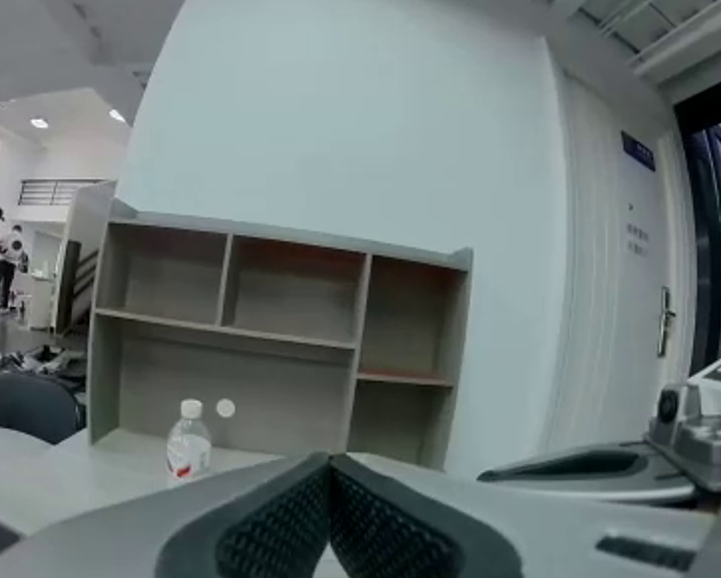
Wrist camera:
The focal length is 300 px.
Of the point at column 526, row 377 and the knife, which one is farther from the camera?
No knife in this image
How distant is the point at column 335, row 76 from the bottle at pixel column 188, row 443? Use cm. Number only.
101.7
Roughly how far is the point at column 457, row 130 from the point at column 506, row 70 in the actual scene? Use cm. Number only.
41.9
